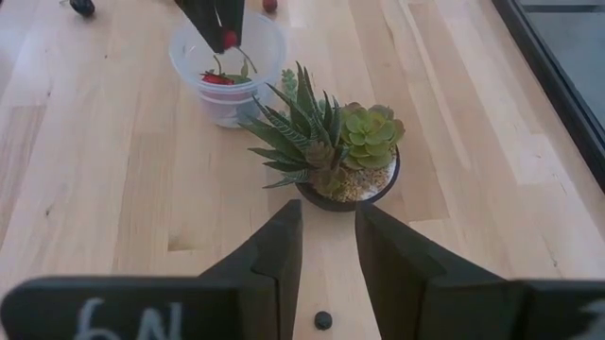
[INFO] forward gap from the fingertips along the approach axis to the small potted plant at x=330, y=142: 135 millimeters
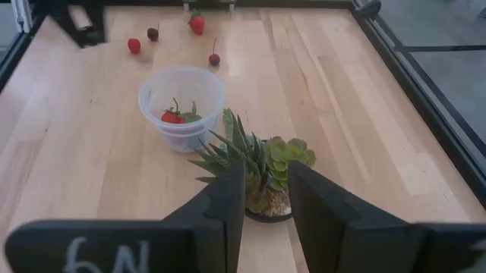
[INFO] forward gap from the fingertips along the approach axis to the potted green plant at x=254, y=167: 119 millimeters
